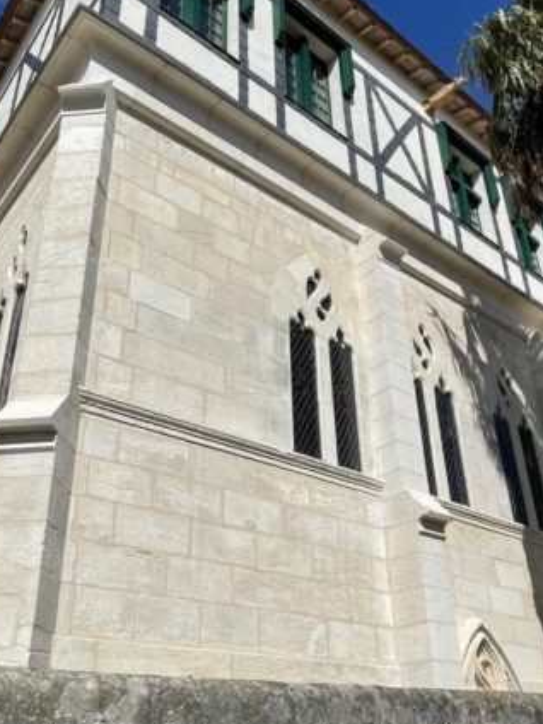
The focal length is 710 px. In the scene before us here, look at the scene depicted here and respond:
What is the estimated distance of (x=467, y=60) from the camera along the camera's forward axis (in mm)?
10609

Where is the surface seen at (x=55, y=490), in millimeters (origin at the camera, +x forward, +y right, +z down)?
(5674, -1731, 1039)

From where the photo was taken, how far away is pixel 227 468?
7117mm

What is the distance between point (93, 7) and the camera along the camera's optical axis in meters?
8.90

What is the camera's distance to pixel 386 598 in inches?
309

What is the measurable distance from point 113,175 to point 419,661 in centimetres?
612

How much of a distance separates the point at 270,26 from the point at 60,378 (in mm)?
7738

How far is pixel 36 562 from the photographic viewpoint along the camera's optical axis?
5320 mm

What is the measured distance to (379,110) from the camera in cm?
1288

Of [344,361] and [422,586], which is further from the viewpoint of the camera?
[344,361]

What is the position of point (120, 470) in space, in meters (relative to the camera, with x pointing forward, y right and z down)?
(6.35, -1.35, 0.98)

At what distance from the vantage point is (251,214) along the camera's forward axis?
9067 millimetres

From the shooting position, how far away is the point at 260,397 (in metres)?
7.91

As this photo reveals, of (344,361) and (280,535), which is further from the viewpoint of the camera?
(344,361)

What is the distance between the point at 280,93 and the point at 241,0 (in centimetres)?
172

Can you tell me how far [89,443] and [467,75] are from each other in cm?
801

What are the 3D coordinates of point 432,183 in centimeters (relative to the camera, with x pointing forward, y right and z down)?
(1314, 296, -325)

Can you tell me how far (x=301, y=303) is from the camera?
9128mm

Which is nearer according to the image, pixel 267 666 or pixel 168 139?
pixel 267 666

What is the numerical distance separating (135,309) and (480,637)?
579cm

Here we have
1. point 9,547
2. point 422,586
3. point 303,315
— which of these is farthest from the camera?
point 303,315

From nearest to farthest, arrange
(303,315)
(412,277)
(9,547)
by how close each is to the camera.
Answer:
(9,547), (303,315), (412,277)

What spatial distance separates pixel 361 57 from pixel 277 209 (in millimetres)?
5466
